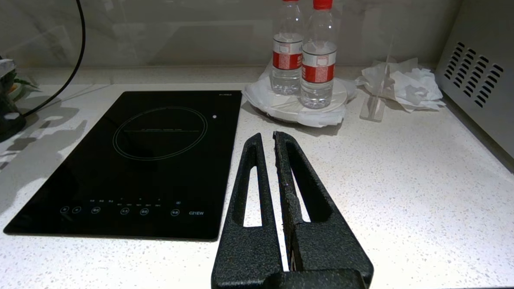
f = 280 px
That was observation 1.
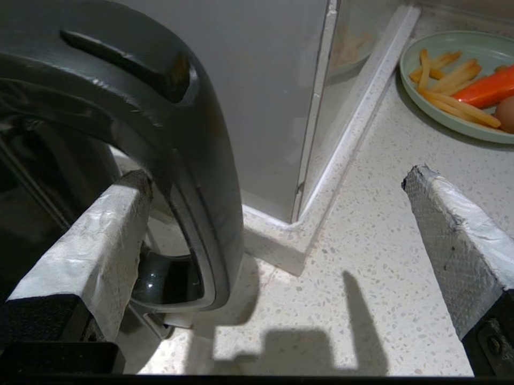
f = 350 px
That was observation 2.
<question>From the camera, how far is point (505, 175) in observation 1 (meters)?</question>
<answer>0.459</answer>
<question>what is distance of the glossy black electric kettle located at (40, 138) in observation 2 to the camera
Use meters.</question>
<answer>0.098</answer>
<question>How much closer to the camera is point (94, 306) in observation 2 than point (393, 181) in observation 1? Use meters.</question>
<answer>0.373</answer>
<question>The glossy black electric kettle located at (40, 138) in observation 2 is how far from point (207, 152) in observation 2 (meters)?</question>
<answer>0.049</answer>
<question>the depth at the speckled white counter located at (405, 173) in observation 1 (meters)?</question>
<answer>0.466</answer>
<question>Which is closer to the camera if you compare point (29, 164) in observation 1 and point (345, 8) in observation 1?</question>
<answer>point (29, 164) in observation 1</answer>
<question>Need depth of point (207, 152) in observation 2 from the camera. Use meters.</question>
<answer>0.094</answer>
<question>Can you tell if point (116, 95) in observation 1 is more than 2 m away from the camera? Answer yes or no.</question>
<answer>no</answer>
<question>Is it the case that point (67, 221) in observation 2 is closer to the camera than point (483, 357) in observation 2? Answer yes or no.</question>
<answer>no</answer>
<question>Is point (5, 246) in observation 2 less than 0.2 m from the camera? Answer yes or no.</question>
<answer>yes</answer>
